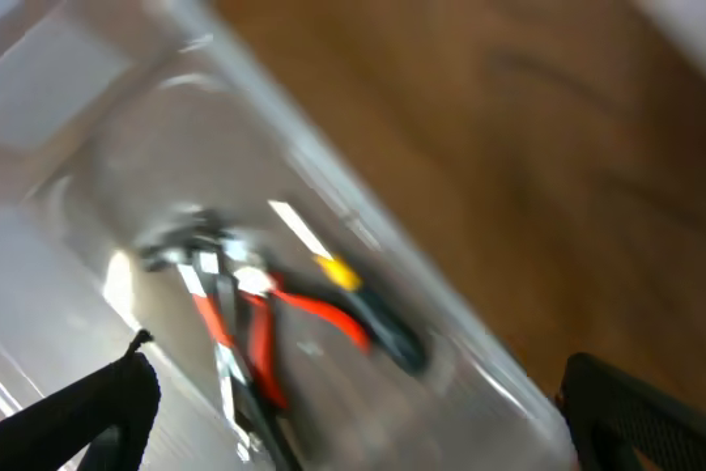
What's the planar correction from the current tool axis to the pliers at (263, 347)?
Left: 63 mm / down: 117 mm.
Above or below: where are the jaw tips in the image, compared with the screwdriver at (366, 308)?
Below.
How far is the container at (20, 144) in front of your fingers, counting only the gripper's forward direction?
182 mm.
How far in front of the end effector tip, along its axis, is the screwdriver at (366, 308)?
156 mm.
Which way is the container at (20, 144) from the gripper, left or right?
Left.
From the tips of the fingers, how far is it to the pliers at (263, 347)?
204 mm.
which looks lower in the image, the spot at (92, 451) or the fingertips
The spot at (92, 451).
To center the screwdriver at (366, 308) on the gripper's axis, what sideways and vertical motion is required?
Right: 6 mm / down: 85 mm.
